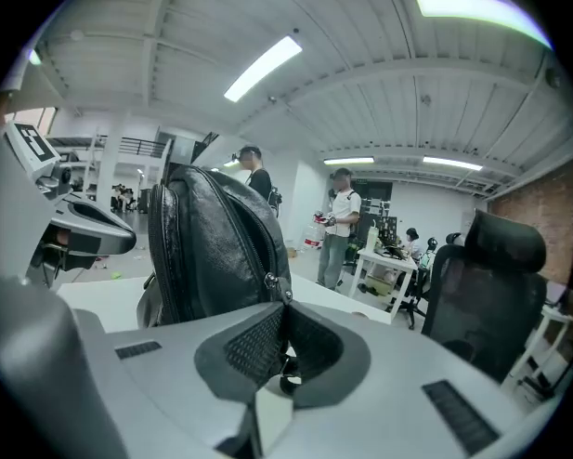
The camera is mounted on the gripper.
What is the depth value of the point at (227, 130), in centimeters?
265.1 centimeters
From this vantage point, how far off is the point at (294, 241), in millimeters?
3611 millimeters
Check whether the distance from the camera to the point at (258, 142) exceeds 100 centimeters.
yes
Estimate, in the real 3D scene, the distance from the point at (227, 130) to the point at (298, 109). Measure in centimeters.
164.3 centimeters
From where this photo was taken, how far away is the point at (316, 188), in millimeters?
3827 millimeters
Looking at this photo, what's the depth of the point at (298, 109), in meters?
2.011 meters
